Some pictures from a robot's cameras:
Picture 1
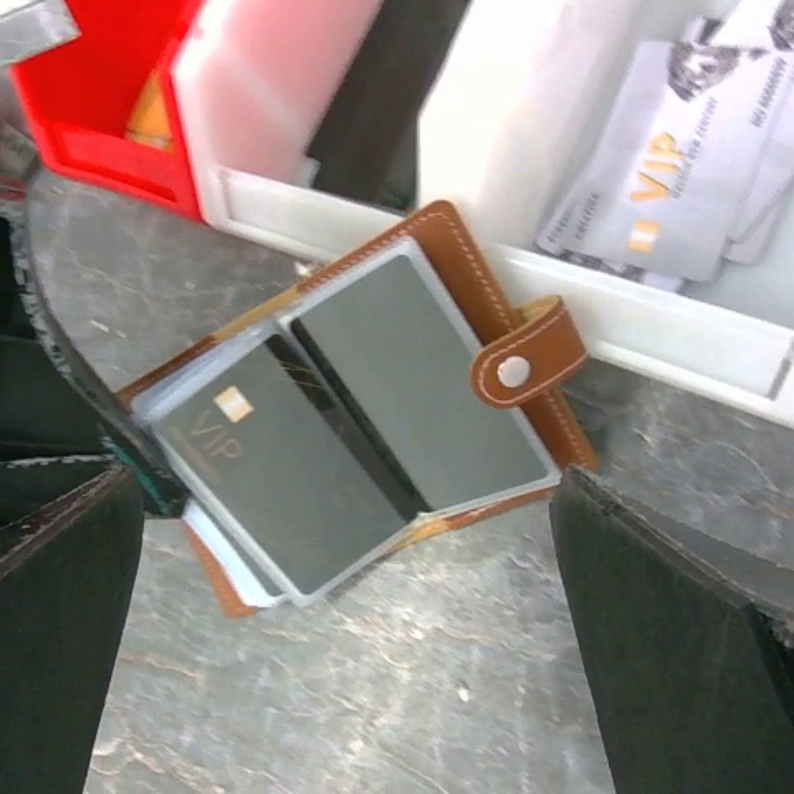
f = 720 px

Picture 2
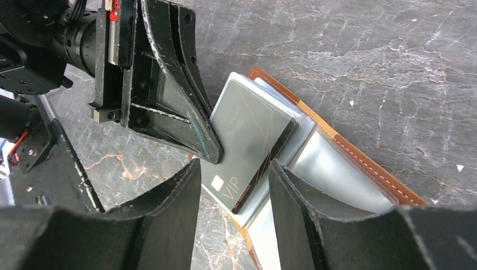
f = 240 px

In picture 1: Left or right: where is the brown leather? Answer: Right
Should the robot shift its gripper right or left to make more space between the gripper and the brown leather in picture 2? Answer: Left
